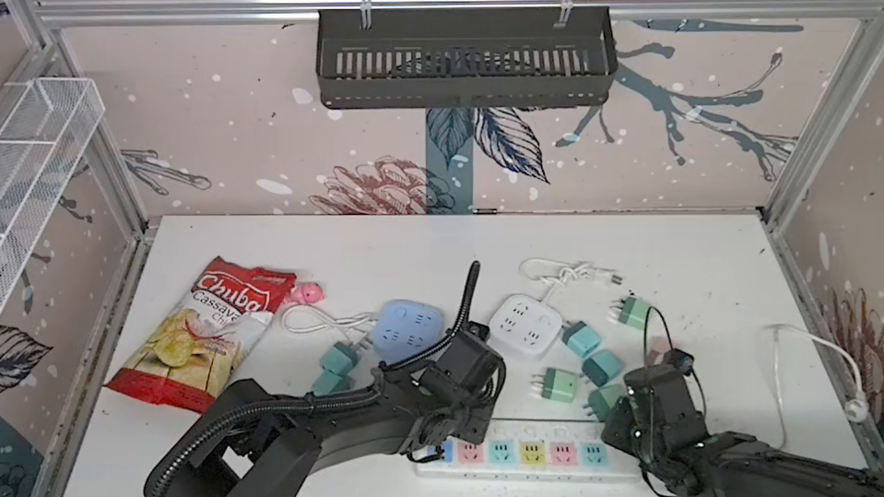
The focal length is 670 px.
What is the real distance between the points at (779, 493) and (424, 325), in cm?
57.8
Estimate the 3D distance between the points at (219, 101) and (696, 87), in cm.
77.2
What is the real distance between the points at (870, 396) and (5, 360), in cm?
125.1
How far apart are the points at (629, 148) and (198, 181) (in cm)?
77.4
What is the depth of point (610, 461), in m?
0.897
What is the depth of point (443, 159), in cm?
119.7
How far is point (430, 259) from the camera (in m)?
1.178
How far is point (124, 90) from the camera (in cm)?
107.5
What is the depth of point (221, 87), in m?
1.073
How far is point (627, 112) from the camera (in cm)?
111.9
